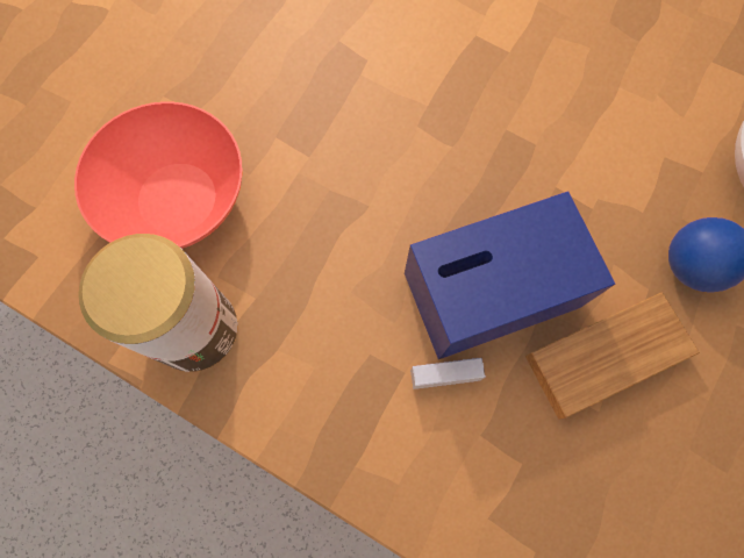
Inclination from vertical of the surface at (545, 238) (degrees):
90 deg
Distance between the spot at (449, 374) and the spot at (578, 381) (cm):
9.4 cm
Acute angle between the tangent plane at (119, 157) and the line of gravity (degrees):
37 deg
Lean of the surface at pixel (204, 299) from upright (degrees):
0 deg
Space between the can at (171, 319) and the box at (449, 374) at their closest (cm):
13.5 cm
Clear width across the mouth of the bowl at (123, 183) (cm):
12.2 cm
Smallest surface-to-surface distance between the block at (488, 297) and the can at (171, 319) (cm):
13.5 cm
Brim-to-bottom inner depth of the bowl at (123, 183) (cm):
4.3 cm
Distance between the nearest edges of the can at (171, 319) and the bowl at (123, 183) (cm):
1.7 cm
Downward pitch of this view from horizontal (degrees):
73 deg
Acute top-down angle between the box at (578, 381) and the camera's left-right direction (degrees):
24 deg
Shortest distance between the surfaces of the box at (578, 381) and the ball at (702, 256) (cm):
1.7 cm
